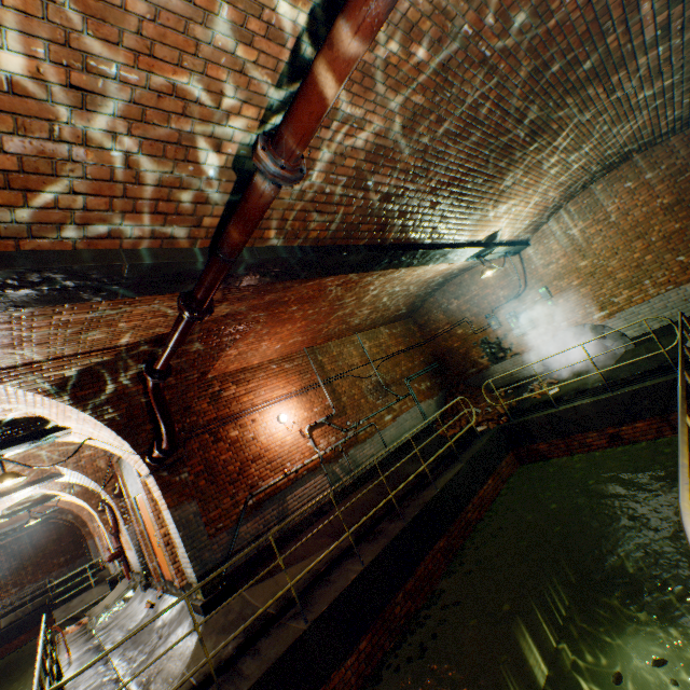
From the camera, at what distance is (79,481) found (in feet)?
33.7

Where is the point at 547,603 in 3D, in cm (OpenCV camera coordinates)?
(473, 605, 808)

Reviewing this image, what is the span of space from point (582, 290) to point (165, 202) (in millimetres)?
10809

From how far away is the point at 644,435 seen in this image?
25.4ft

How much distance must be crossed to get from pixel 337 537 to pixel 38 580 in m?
26.5

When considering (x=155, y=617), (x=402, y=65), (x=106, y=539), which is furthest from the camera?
(x=106, y=539)

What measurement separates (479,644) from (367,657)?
2.70 metres

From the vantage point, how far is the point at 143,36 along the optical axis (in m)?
1.88

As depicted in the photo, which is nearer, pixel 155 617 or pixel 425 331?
pixel 155 617

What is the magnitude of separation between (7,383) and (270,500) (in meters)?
5.05

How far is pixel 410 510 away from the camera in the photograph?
7098 mm

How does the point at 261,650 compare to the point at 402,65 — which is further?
the point at 261,650

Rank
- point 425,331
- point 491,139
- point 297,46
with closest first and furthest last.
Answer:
point 297,46
point 491,139
point 425,331

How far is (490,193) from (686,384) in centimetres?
567

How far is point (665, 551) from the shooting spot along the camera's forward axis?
7.93 metres

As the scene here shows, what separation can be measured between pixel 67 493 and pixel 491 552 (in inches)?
564

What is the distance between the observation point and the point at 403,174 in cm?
423

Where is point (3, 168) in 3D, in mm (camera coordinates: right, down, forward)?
(-1980, -1023, 2002)

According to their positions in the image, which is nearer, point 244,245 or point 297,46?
point 297,46

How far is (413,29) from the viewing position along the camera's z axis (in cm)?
262

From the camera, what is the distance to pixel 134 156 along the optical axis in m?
2.35

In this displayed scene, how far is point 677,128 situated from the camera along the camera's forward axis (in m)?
7.52

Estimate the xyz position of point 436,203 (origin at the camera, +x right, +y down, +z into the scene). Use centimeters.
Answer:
(140, -218, 529)
